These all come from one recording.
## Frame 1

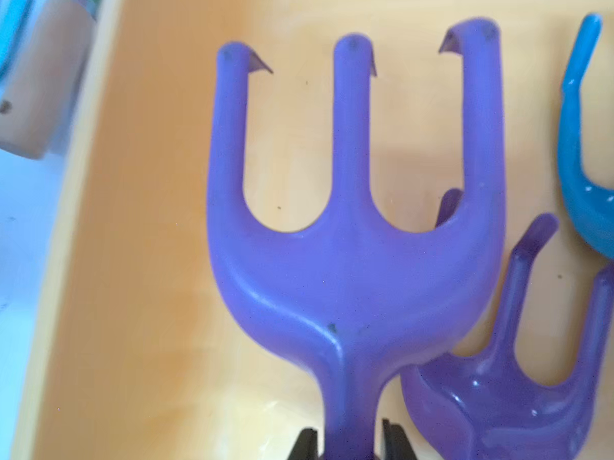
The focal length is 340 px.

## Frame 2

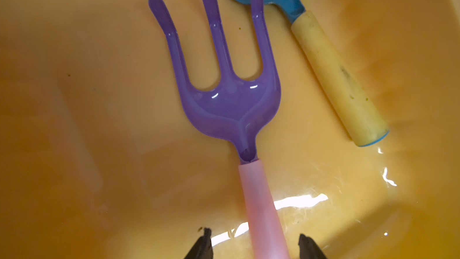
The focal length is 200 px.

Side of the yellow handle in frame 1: left.
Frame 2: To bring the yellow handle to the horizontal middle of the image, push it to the left.
